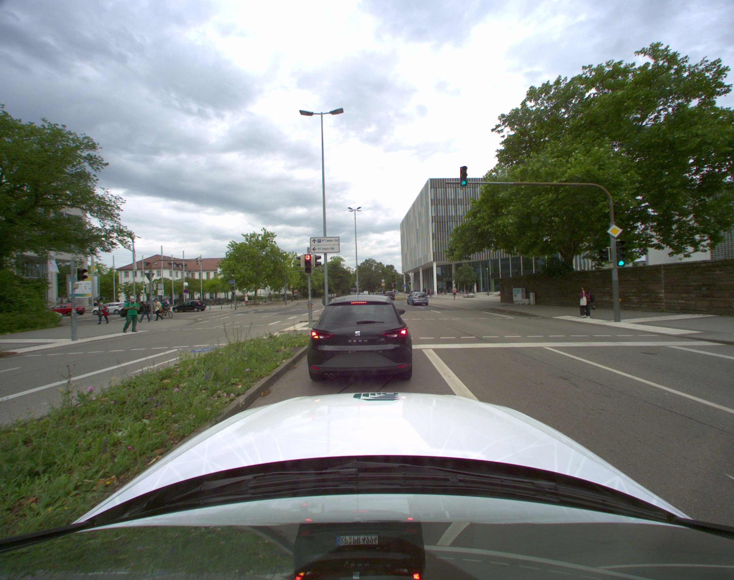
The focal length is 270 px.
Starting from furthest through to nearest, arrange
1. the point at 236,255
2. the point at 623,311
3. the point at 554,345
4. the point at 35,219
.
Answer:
the point at 236,255, the point at 35,219, the point at 623,311, the point at 554,345

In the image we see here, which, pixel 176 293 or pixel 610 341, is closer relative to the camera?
pixel 610 341

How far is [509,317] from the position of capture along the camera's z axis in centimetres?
1462

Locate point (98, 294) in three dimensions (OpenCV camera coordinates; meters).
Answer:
(-39.25, 0.86, 39.32)

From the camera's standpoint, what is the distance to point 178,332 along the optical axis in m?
13.8

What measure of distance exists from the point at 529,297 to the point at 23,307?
33.6 m

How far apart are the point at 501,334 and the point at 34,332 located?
2332 cm

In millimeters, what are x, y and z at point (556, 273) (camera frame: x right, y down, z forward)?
(13006, -1009, 19336)

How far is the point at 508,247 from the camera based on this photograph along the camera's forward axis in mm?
19432

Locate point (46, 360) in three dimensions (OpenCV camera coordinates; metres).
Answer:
(-9.48, 2.06, 8.00)

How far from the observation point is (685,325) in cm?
969

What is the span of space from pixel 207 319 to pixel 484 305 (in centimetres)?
2390

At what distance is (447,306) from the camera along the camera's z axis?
2683 centimetres

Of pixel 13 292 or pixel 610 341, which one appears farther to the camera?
pixel 13 292

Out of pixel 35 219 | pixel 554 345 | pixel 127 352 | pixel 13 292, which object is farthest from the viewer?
pixel 35 219

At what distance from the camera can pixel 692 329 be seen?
8964 mm

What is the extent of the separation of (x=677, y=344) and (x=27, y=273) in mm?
39110

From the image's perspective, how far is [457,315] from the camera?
1688 cm

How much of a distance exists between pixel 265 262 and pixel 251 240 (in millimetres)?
5970

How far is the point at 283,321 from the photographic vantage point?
16.8 metres

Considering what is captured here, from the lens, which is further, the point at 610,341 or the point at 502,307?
the point at 502,307

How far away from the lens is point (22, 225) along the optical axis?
1803 centimetres

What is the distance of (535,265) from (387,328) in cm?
6481
